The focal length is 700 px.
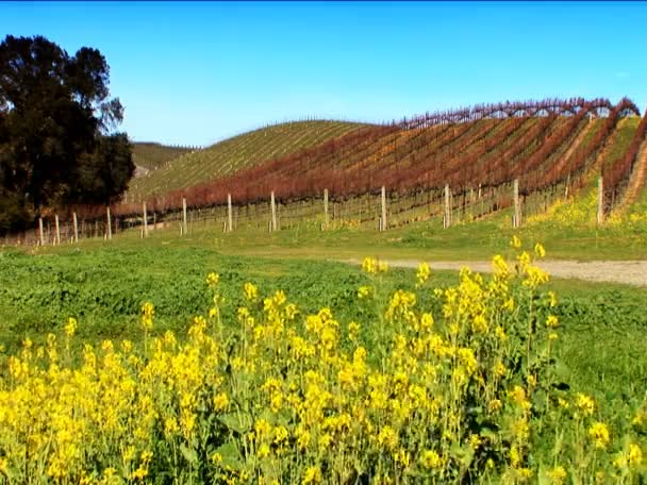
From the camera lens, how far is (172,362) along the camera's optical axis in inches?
182

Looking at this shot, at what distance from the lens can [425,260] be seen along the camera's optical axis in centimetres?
2153

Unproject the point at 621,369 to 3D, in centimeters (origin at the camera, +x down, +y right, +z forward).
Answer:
(142, 333, 783)

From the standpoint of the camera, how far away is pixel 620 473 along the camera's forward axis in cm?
383

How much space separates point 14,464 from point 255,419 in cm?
146

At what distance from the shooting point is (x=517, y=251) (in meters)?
20.1

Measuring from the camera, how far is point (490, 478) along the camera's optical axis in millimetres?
4379

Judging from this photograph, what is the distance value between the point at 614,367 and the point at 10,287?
10.9 meters

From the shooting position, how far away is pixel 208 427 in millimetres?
4258

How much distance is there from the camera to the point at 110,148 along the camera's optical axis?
51000 millimetres

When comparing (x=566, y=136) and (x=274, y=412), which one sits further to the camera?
(x=566, y=136)

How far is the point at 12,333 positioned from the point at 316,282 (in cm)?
577

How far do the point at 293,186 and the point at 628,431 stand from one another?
4383 centimetres

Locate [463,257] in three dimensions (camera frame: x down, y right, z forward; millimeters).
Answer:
(479, 4340, 21781)

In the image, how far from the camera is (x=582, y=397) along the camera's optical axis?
378cm

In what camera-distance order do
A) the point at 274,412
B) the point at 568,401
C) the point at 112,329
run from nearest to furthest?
the point at 274,412 → the point at 568,401 → the point at 112,329

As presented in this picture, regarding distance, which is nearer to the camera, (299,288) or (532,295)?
(532,295)

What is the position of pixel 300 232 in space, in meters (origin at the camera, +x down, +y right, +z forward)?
(-0.53, -1.20, 36.91)

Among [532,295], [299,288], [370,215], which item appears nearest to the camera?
[532,295]

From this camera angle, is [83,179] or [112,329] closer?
[112,329]

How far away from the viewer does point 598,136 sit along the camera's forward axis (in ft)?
164

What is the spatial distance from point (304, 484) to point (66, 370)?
244 centimetres

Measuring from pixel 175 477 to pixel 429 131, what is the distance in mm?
64887
